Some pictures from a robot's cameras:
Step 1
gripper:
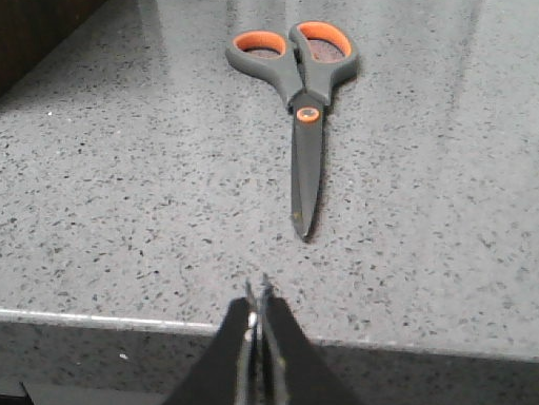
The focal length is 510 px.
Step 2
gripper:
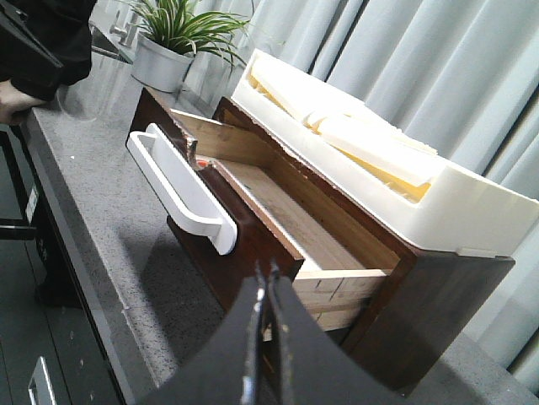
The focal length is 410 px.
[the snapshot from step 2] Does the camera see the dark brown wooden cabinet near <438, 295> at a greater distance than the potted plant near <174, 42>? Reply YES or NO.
NO

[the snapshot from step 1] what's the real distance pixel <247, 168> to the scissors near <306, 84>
0.071 m

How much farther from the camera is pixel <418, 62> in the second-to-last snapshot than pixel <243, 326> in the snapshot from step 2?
0.232 m

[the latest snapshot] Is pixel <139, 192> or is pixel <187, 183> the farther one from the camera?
pixel <139, 192>

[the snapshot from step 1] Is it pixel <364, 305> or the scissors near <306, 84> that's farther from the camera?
the scissors near <306, 84>

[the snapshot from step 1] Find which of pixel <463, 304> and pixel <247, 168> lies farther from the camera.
pixel <247, 168>

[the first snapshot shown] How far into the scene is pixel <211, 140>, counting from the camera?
0.252 m

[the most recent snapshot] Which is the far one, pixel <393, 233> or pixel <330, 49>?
pixel <330, 49>

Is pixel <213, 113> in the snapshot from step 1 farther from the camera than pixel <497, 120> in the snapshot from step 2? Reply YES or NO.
NO

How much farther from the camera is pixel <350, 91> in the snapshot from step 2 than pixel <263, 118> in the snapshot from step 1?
0.833 m

